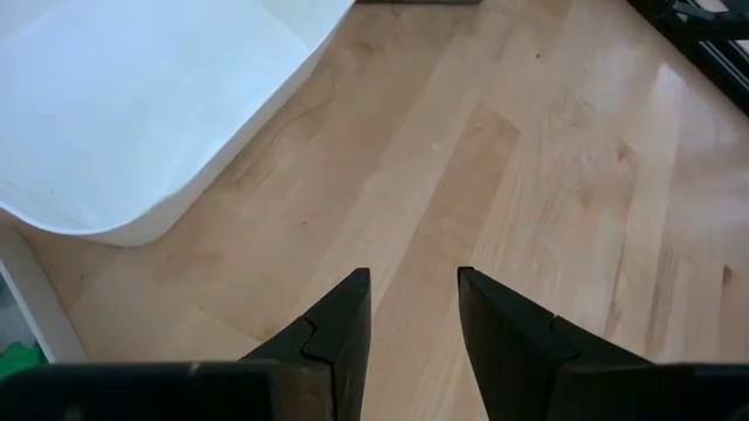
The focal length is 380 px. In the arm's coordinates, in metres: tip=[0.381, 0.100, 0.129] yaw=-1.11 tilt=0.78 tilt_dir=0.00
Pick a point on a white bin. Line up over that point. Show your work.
White bin: pixel (142, 107)
Spot straight below the gripper: (307, 312)
Gap right in the picture: about -0.104 m
Gap up in the picture: about 0.111 m
Picture right, in the arm's axes = (cos(yaw), sin(yaw)) = (cos(-1.11), sin(-1.11)) = (0.445, -0.896)
Picture up, in the arm's axes = (-sin(yaw), cos(yaw)) = (0.896, 0.445)
Move = gap right * picture right + gap up * picture up = -0.104 * (0.445, -0.896) + 0.111 * (0.896, 0.445) = (0.053, 0.143) m
Target = tip + move = (0.381, 0.100) + (0.053, 0.143) = (0.434, 0.243) m
Distance to move = sqrt(0.053^2 + 0.143^2) = 0.153 m
Lined up before the move (within 0.02 m)? 0.153 >= 0.02, so no
